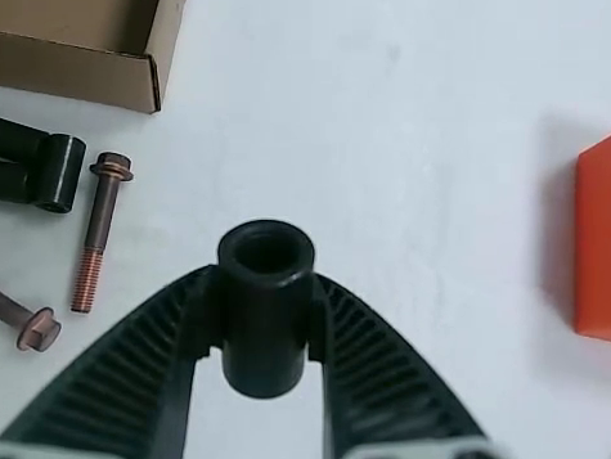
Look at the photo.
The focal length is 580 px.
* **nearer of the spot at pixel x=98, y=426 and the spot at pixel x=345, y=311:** the spot at pixel x=98, y=426
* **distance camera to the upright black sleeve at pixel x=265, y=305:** 12.0 cm
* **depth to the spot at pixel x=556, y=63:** 33.5 cm
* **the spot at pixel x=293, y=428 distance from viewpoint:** 26.0 cm
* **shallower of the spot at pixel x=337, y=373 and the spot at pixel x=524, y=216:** the spot at pixel x=337, y=373
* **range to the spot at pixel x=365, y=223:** 29.0 cm
